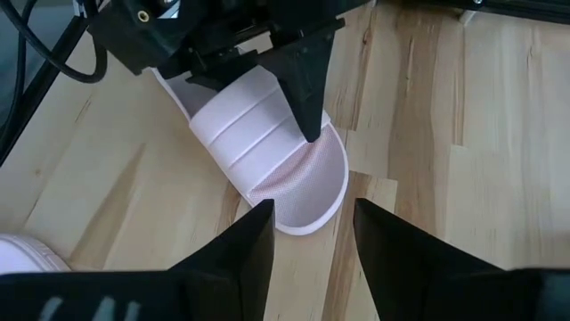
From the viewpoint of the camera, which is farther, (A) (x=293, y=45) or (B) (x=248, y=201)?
(B) (x=248, y=201)

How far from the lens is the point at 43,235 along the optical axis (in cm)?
24.6

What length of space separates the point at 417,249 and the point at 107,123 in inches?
12.19

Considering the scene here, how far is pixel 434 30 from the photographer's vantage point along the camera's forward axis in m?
0.32

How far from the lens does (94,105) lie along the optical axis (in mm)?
292

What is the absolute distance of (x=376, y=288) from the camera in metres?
0.09

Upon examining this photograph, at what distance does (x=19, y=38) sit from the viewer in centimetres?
31.4

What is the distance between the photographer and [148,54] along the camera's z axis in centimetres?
13.4

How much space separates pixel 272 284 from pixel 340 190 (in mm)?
94

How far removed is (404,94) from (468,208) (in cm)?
12.4

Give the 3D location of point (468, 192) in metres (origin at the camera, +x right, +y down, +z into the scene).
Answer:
(0.159, 0.028, 0.257)

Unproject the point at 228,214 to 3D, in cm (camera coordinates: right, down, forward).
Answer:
(-5.5, 4.7, 25.3)

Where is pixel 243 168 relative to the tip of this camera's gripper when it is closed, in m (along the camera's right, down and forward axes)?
(-0.046, -0.013, 0.105)

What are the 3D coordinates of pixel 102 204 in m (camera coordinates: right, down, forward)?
(-0.168, 0.039, 0.256)

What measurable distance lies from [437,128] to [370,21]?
5.74 inches

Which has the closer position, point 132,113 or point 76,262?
point 76,262

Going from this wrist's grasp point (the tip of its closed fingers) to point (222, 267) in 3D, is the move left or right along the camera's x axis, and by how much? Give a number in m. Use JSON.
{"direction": "left", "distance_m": 0.024}

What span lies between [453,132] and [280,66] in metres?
0.20

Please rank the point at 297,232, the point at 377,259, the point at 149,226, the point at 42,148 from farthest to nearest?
the point at 42,148 → the point at 149,226 → the point at 297,232 → the point at 377,259

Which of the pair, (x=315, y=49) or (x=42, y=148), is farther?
(x=42, y=148)

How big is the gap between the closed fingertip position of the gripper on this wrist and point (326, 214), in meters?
0.12

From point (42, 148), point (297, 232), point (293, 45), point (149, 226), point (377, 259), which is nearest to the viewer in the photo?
point (377, 259)

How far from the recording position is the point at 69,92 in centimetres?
29.8

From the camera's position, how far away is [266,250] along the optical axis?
84mm

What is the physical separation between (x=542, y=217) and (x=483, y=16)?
0.23 meters

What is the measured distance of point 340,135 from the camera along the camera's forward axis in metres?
0.28

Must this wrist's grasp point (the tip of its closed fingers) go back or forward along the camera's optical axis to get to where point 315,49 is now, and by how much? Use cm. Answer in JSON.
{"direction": "forward", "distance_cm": 5.0}
